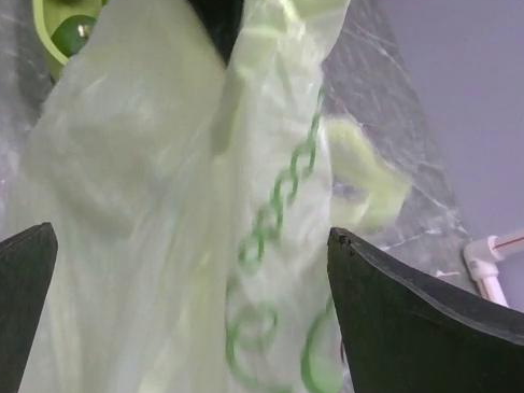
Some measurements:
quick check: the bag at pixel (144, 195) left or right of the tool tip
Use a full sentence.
With respect to the fingers, the bag at pixel (144, 195) is located on the left.

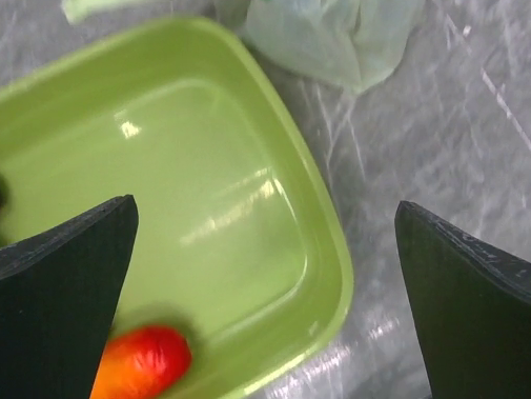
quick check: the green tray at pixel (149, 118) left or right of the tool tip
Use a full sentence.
With respect to the fingers, the green tray at pixel (149, 118) is located on the left.

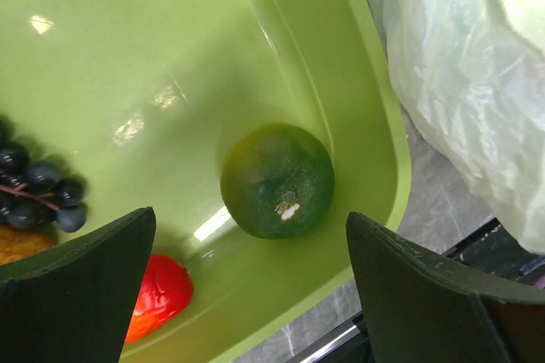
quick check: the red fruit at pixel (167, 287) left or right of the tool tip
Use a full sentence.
With respect to the fingers, the red fruit at pixel (167, 287) is located on the left.

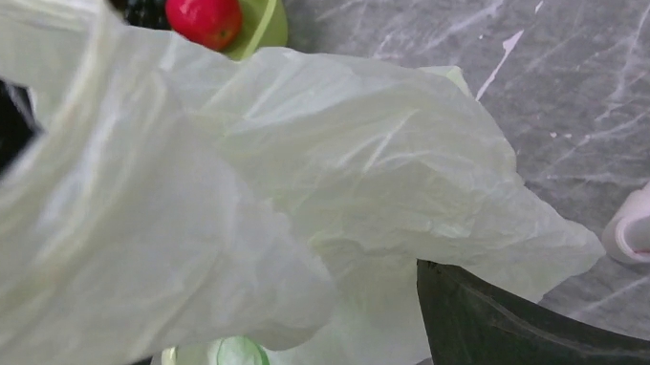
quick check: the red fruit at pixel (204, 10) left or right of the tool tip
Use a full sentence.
With respect to the fingers, the red fruit at pixel (204, 10) is located on the left.

